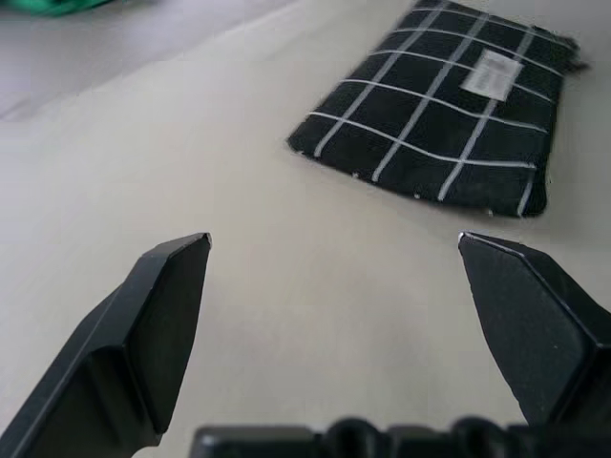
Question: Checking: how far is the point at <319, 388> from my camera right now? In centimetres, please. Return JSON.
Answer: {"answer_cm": 12.3}

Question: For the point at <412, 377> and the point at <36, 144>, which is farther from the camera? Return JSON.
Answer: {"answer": "point at <36, 144>"}

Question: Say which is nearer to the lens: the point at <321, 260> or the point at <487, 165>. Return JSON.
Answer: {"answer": "point at <321, 260>"}

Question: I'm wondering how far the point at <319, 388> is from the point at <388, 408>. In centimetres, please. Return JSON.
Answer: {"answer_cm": 2.2}

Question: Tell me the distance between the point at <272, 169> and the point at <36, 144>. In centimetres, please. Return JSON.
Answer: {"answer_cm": 11.6}

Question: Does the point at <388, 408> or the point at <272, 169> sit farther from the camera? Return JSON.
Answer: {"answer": "point at <272, 169>"}

